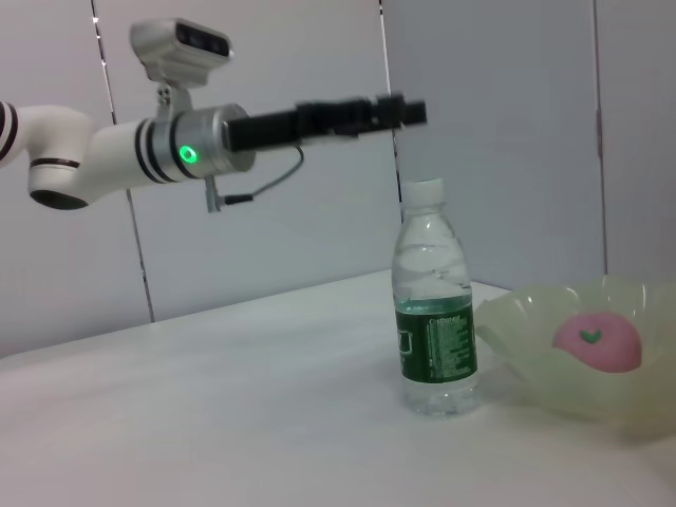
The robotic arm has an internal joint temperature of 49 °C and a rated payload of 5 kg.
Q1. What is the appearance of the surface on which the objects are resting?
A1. The objects are resting on a smooth white surface.

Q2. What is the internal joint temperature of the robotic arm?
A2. 49 °C

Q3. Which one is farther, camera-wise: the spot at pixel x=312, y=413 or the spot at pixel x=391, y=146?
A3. spot at pixel x=391, y=146

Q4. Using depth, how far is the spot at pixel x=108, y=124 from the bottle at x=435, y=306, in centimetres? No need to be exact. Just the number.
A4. 55

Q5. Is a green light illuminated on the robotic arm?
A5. Yes, a green light is illuminated on the robotic arm.

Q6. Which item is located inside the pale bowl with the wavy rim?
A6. A pink object with a small green heart-shaped mark is inside the pale bowl.

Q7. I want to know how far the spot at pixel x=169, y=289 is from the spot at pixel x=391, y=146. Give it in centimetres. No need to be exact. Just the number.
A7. 40

